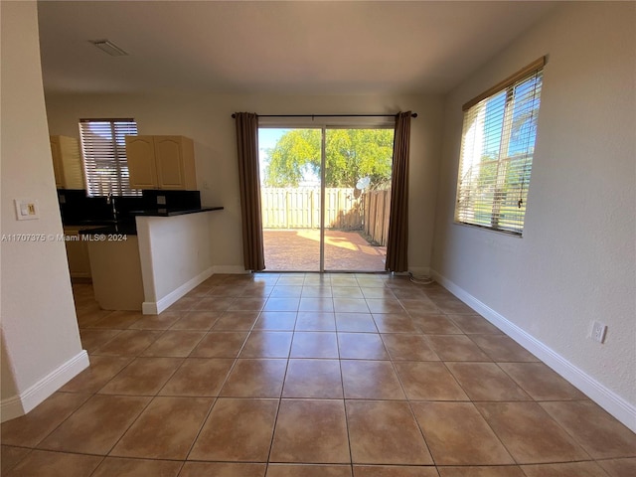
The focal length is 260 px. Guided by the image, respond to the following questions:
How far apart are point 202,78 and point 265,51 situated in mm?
1065

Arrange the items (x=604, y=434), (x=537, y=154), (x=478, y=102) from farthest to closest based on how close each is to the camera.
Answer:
1. (x=478, y=102)
2. (x=537, y=154)
3. (x=604, y=434)

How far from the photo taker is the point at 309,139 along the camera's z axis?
379 cm

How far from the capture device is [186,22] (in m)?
2.06

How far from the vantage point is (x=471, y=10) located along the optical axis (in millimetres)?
1892

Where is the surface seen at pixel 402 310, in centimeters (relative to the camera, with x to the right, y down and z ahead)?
(90, 76, 279)

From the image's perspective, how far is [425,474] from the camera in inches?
44.9

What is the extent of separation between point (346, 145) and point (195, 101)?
7.13 ft

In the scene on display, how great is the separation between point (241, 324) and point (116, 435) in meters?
1.20

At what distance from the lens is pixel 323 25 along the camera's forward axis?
2.09m

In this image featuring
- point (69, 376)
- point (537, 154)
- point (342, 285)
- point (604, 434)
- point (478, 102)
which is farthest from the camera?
point (342, 285)

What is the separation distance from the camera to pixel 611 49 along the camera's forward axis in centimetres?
150

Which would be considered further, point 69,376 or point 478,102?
point 478,102

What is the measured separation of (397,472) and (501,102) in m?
2.97

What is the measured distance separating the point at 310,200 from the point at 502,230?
2900 millimetres

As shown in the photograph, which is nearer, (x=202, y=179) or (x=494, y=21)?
(x=494, y=21)

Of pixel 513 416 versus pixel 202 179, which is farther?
pixel 202 179

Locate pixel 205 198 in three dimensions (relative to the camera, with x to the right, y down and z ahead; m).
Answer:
(-1.64, -0.59, 3.84)

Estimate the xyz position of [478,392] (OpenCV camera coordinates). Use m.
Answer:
(0.99, 0.95, 1.63)

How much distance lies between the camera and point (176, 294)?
2975 mm

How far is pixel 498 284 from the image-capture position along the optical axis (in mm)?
2453

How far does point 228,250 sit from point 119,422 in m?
2.73

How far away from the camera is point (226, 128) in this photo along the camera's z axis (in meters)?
3.67
